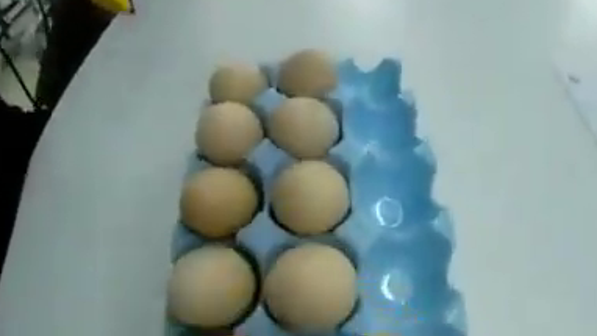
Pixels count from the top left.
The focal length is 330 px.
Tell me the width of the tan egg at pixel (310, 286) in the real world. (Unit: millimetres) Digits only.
40
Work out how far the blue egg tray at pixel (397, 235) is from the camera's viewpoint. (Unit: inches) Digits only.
6.5
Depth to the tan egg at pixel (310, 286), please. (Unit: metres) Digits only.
0.129
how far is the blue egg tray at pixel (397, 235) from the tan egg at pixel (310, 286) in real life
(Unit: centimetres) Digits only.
6.1
